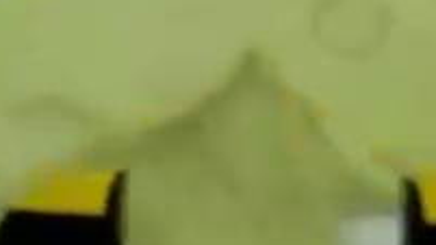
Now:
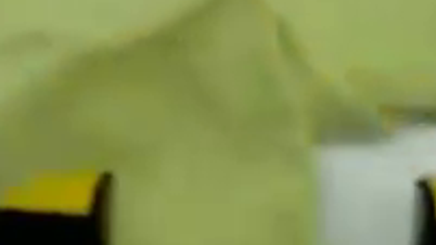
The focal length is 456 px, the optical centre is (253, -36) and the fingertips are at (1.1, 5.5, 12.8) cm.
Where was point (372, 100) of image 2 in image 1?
[392, 174]
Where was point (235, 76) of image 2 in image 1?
[255, 144]
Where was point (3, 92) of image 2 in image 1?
[16, 153]
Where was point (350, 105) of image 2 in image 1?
[371, 178]
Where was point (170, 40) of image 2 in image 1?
[187, 106]
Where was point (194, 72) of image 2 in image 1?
[212, 138]
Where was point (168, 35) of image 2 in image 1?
[185, 102]
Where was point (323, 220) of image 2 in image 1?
out of view
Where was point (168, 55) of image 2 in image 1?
[185, 120]
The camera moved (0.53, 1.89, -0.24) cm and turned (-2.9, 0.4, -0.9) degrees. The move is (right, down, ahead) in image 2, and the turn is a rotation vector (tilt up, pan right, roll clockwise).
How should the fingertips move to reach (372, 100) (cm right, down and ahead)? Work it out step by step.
Same point in image 1: (392, 174)
Lens distortion: too large to triangulate
Depth by eye ≈ 14.2 cm
Right of the camera ≈ 3.9 cm
Down from the camera ≈ 4.5 cm
Offset = (right, down, depth) - fingertips = (3.9, 4.5, 14.2) - (1.1, 5.5, 12.8) = (2.8, -1.0, 1.4) cm
Between the fingers? maybe
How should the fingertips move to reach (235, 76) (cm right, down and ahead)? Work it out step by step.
Same point in image 1: (255, 144)
Lens distortion: too large to triangulate
Depth by eye ≈ 16.3 cm
Right of the camera = (x - centre x) · depth / focal length = (235 - 253) · 16.3 / 456 = -0.6 cm
Down from the camera = (y - centre y) · depth / focal length = (76 - (-36)) · 16.3 / 456 = 4.0 cm
Offset = (right, down, depth) - fingertips = (-0.6, 4.0, 16.3) - (1.1, 5.5, 12.8) = (-1.7, -1.5, 3.5) cm
Between the fingers? no
